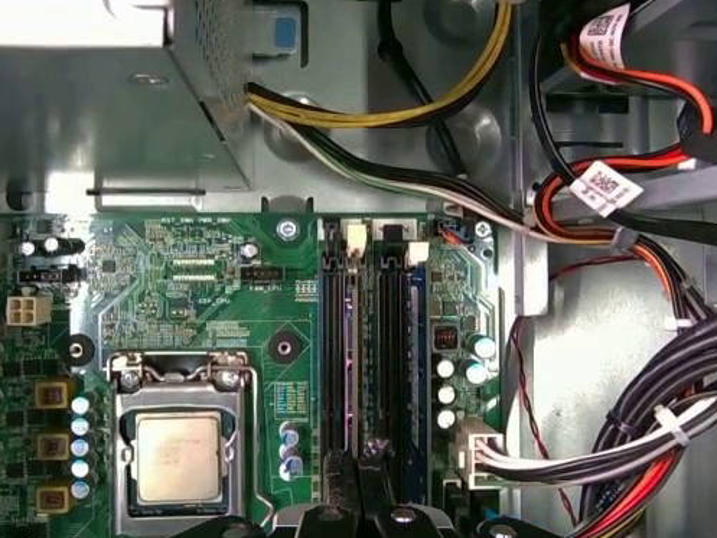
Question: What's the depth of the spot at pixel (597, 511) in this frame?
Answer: ~17.5 centimetres.

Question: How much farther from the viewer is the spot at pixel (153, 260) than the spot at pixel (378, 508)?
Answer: ~8.4 centimetres.

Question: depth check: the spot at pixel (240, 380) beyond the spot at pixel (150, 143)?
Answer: Yes.

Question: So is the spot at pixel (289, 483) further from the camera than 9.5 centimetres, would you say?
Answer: Yes.

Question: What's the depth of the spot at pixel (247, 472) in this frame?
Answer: ~20.8 centimetres.

